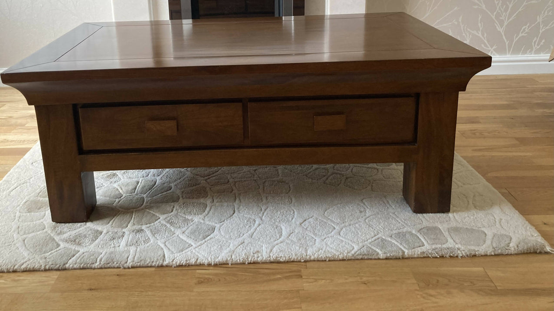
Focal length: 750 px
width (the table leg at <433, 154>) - 0.12 m
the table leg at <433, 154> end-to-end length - 0.29 m
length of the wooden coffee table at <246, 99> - 1.18 m
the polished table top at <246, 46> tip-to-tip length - 1.20 m
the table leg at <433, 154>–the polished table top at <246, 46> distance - 0.53 m
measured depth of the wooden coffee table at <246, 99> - 1.79 m
